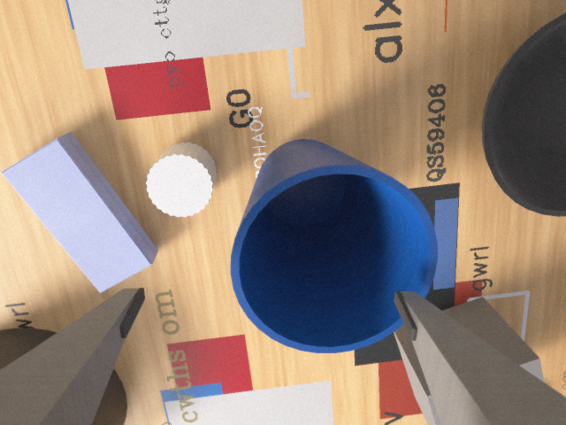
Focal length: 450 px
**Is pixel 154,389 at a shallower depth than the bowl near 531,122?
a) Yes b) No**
b)

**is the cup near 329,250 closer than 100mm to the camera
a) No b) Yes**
a)

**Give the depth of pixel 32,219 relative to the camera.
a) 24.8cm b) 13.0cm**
a)

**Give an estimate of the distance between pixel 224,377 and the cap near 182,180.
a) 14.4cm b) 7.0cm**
a)

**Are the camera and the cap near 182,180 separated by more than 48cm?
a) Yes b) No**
b)

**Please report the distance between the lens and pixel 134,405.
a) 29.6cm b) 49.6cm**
a)

